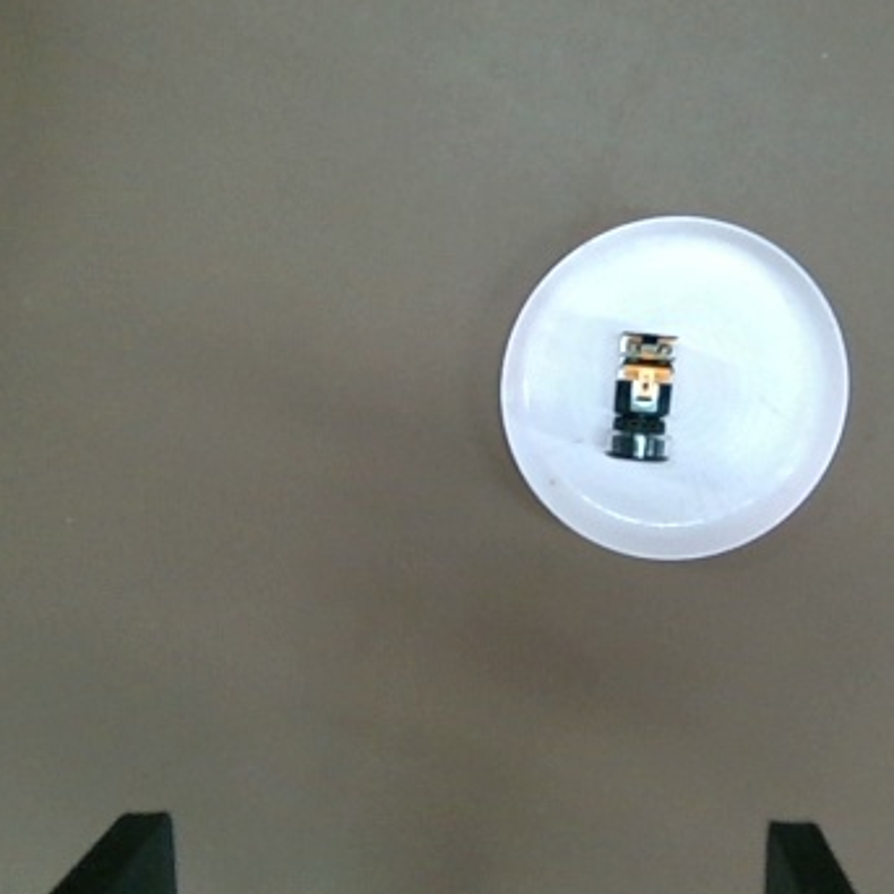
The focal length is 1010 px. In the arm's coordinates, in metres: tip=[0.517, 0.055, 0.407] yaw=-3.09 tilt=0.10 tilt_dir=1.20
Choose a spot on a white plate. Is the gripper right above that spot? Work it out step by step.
White plate: at (757, 415)
Going straight down, the gripper lands at: (548, 435)
Gap right in the picture ≈ 0.114 m
Gap up in the picture ≈ 0.009 m
Picture right, in the arm's axes = (cos(yaw), sin(yaw)) = (cos(-3.09), sin(-3.09)) = (-0.999, -0.052)
Picture up, in the arm's axes = (-sin(yaw), cos(yaw)) = (0.052, -0.999)
Move = gap right · picture right + gap up · picture up = 0.114 · (-0.999, -0.052) + 0.009 · (0.052, -0.999) = (-0.113, -0.015) m
New position = tip + move = (0.517, 0.055) + (-0.113, -0.015) = (0.404, 0.040) m
Length of the move = √((-0.113)² + (-0.015)²) = 0.114 m
Lined up (within 0.02 m)? 0.114 ≥ 0.02, so no
